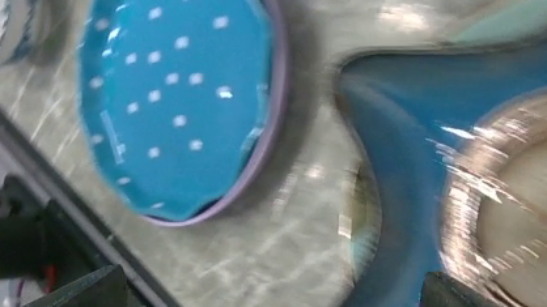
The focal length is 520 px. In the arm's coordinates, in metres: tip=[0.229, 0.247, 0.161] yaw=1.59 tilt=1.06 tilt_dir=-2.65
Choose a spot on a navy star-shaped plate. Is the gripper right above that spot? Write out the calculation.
Navy star-shaped plate: at (408, 233)
Spot straight below the gripper: (419, 261)
Error right in the picture ~ -0.004 m
Error up in the picture ~ 0.012 m
Picture right, in the arm's axes = (cos(yaw), sin(yaw)) = (cos(1.59), sin(1.59)) = (-0.019, 1.000)
Picture up, in the arm's axes = (-sin(yaw), cos(yaw)) = (-1.000, -0.019)
Move = error right * picture right + error up * picture up = -0.004 * (-0.019, 1.000) + 0.012 * (-1.000, -0.019) = (-0.012, -0.004) m
Target = tip + move = (0.229, 0.247) + (-0.012, -0.004) = (0.217, 0.243) m
Length of the move = sqrt((-0.012)**2 + (-0.004)**2) = 0.013 m
Lined up (within 0.02 m)? 0.013 < 0.02, so yes
